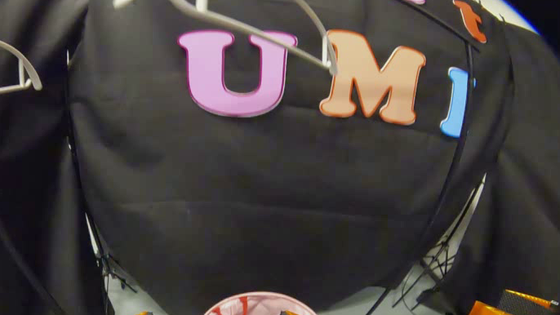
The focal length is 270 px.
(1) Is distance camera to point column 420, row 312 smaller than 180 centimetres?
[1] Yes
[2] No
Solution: [1]
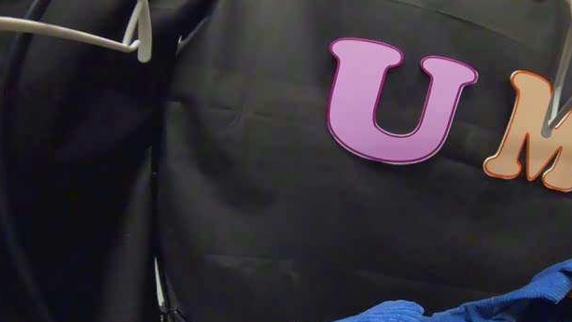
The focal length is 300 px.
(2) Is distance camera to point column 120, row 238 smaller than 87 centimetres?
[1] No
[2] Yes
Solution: [2]
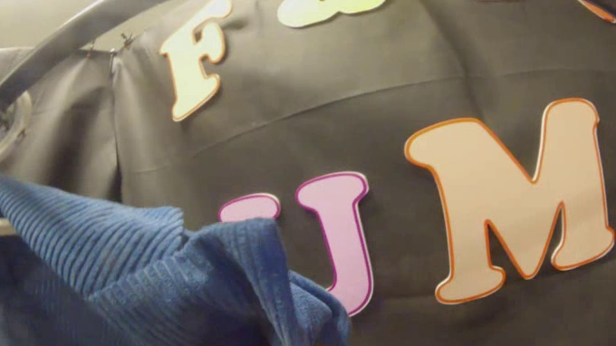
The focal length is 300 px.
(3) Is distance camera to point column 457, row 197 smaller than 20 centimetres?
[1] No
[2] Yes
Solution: [1]
